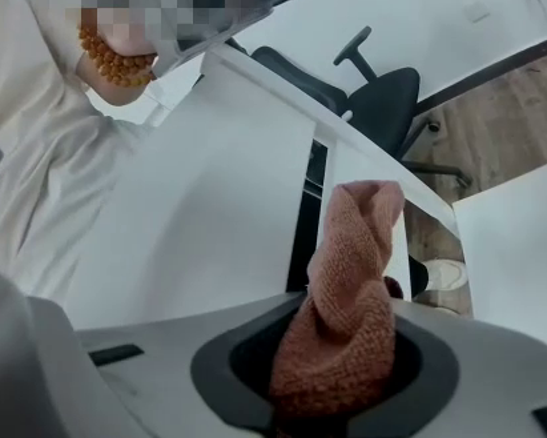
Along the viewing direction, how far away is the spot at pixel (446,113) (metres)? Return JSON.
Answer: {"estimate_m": 0.727}
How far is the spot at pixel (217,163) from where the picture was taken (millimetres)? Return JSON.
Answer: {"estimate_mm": 122}
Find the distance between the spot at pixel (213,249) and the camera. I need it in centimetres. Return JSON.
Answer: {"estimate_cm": 10.9}
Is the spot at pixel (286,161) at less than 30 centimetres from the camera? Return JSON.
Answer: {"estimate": true}
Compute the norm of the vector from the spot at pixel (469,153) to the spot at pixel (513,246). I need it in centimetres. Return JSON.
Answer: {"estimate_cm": 71.6}
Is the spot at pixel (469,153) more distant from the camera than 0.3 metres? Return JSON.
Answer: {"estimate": true}
